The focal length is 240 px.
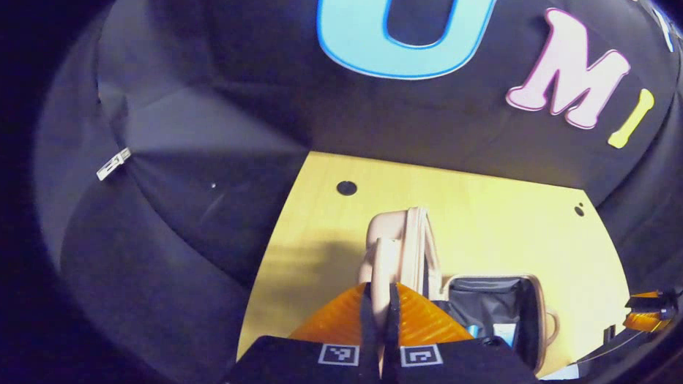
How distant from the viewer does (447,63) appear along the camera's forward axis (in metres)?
0.33

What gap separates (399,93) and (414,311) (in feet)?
1.51

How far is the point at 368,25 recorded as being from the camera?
29.1 centimetres

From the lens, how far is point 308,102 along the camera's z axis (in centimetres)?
49.5

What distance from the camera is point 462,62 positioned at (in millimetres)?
321

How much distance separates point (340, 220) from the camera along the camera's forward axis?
21.31 inches

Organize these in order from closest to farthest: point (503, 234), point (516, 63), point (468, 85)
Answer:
point (516, 63), point (468, 85), point (503, 234)

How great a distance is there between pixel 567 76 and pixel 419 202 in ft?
1.67

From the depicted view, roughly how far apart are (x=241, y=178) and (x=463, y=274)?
0.62 metres

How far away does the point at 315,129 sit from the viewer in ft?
1.93

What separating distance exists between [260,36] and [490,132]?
0.58 meters

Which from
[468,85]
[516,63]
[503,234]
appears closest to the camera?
[516,63]

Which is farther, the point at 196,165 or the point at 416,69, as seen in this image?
the point at 196,165

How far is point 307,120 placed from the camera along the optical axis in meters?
0.56

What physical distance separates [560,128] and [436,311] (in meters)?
0.64

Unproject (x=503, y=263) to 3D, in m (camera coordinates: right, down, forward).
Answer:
(0.379, 0.207, 0.443)

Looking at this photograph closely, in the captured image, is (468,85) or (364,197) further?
(364,197)

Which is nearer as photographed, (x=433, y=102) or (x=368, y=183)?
(x=433, y=102)

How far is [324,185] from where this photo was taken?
0.62 metres

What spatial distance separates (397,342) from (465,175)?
706 millimetres

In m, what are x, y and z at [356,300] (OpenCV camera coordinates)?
(0.006, 0.069, 0.118)

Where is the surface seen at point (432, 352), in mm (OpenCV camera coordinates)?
(29, 68, 62)

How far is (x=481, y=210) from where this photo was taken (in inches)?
22.15
